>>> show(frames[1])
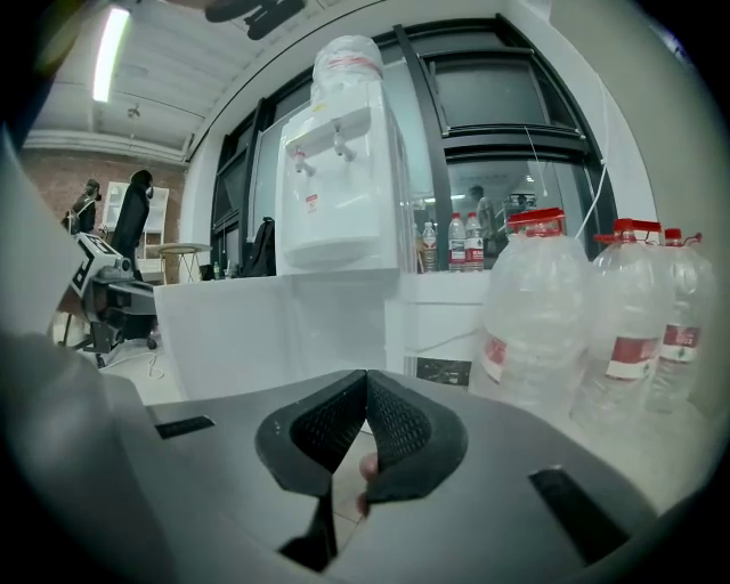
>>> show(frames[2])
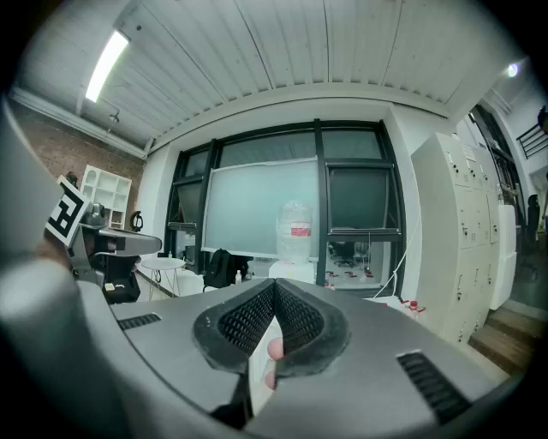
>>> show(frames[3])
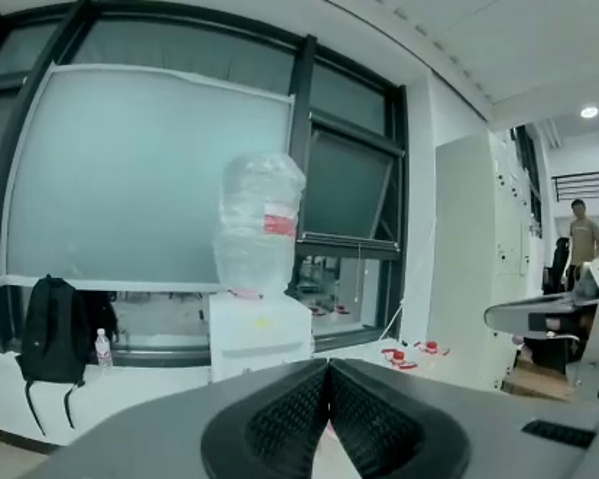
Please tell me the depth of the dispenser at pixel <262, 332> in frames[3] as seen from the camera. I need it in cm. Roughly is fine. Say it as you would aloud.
fifty-nine centimetres
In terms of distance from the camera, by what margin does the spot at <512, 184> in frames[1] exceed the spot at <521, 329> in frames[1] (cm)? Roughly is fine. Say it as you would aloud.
forty-three centimetres
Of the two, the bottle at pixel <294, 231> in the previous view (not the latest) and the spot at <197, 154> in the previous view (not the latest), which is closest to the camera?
the bottle at pixel <294, 231> in the previous view (not the latest)
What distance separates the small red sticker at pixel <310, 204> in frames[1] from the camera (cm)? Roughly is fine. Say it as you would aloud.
thirty-eight centimetres
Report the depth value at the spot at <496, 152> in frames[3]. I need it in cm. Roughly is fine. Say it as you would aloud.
one hundred centimetres
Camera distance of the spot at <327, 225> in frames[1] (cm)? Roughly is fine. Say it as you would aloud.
thirty-six centimetres
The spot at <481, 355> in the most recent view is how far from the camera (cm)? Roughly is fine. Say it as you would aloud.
ninety centimetres
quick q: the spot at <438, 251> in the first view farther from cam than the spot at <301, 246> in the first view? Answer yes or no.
yes
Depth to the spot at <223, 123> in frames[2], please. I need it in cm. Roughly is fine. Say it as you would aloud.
one hundred sixty-five centimetres
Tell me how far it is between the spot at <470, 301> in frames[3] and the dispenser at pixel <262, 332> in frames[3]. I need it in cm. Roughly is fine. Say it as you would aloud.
one hundred nineteen centimetres
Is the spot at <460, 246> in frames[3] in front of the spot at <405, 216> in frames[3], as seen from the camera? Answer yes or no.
yes
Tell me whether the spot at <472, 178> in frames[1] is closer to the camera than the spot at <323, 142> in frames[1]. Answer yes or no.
no
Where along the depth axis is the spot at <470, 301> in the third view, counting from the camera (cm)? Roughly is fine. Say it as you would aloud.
one hundred two centimetres
